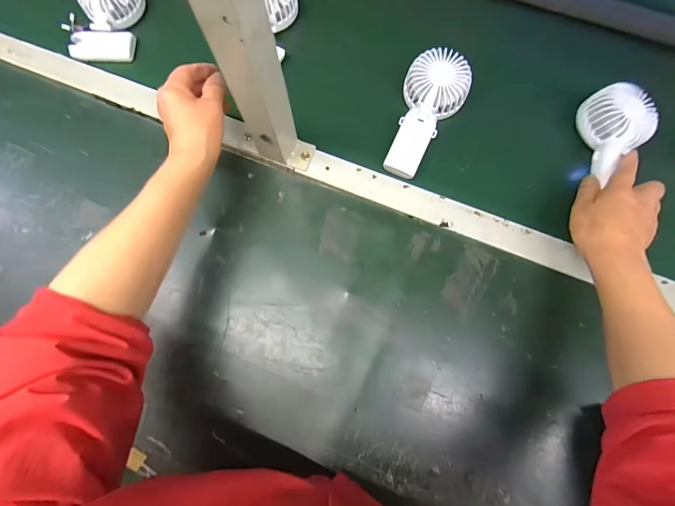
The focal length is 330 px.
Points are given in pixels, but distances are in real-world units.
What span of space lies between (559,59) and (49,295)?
2.473 feet

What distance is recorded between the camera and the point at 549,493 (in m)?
0.355

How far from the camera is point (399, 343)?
0.398 metres

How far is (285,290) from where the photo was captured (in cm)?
41.8

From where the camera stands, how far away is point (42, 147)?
0.471 meters

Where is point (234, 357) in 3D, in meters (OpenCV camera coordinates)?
(-0.122, 0.123, 0.394)

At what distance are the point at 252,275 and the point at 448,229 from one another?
0.258 meters

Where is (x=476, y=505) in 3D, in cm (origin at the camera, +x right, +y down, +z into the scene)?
(14.7, 26.7, 35.3)

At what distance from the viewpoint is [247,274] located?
0.425 meters

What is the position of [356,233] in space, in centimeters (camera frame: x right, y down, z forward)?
(2.5, -2.6, 43.2)

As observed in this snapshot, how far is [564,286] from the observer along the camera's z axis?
16.03 inches

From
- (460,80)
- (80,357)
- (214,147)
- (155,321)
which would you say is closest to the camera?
(80,357)

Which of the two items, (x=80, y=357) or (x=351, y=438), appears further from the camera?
(x=351, y=438)

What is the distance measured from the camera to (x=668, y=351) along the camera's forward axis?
278 mm

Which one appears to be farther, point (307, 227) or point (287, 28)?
point (287, 28)

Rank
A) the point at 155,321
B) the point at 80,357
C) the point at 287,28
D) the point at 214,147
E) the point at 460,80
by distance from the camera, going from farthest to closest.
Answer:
the point at 287,28 > the point at 460,80 > the point at 155,321 > the point at 214,147 > the point at 80,357

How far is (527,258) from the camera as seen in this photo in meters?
0.418

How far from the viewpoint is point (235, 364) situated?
0.391 meters

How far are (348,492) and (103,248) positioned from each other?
0.319m

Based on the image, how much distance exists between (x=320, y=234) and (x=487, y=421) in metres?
0.292

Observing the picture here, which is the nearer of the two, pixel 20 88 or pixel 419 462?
pixel 419 462

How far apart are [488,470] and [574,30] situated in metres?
0.657

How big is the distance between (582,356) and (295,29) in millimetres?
605
